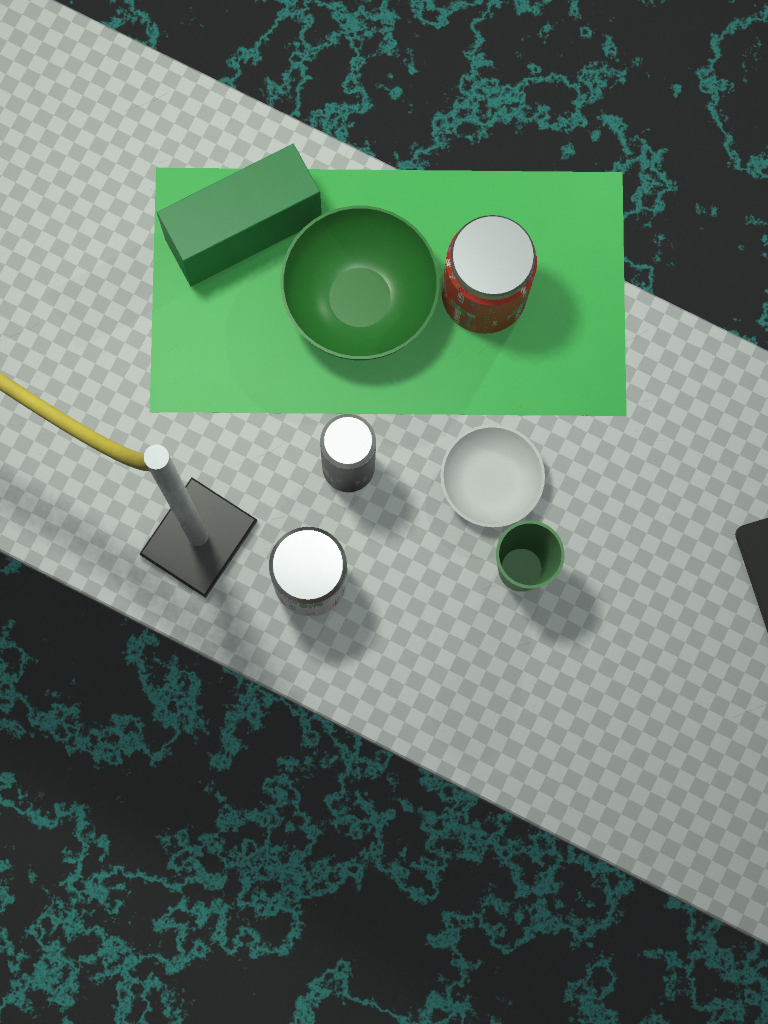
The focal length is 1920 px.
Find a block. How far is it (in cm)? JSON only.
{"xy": [241, 214], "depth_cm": 188.7}
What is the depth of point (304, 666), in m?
1.90
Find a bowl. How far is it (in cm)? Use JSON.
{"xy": [360, 282], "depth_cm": 196.6}
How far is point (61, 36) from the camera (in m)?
2.01
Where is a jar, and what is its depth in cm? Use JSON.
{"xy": [488, 274], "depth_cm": 183.6}
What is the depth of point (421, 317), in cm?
193.1
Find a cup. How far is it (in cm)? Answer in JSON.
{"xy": [529, 555], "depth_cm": 192.2}
